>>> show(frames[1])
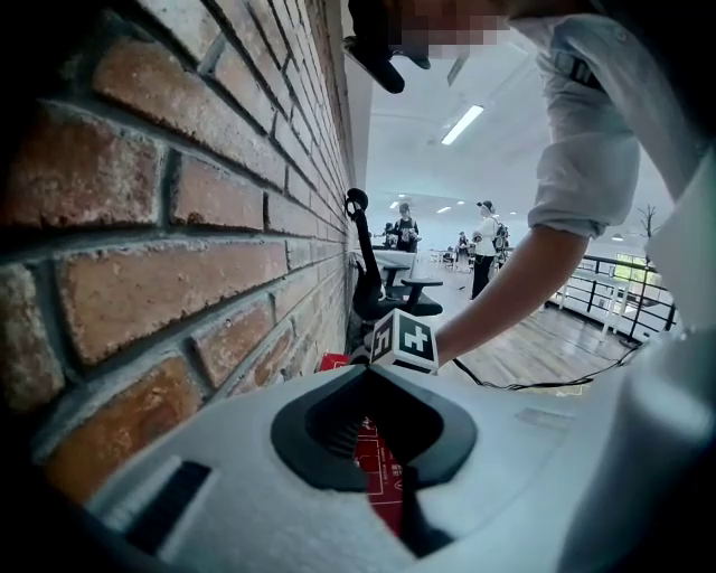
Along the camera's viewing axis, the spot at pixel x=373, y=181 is 3.6 m out.
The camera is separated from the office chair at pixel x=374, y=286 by 1.0 m.
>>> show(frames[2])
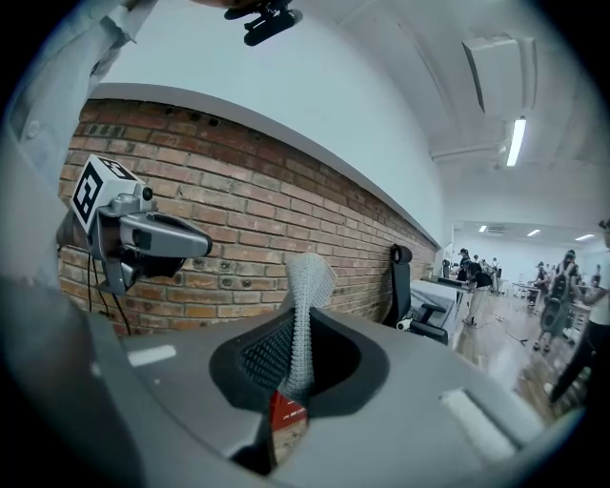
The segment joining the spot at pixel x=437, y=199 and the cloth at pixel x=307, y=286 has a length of 3.1 m.
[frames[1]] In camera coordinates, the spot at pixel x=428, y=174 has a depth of 3.3 m.
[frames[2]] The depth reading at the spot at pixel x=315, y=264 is 0.1 m.
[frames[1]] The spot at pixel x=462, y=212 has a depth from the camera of 4.0 m.
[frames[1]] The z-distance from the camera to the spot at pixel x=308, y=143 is 0.3 m.
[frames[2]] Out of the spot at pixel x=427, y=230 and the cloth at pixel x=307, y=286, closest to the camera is the cloth at pixel x=307, y=286.
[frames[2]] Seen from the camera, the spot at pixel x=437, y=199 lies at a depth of 2.0 m.
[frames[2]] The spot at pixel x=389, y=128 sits 0.9 m from the camera.
